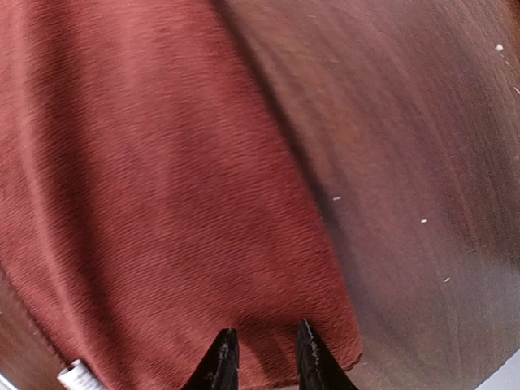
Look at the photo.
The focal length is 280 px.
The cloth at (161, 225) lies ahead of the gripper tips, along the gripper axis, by 1.3 centimeters.
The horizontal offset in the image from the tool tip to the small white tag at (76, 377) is 9.8 centimeters to the left.
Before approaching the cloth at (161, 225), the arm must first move 3.6 centimeters to the left and 4.2 centimeters up.
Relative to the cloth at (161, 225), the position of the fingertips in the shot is lower.
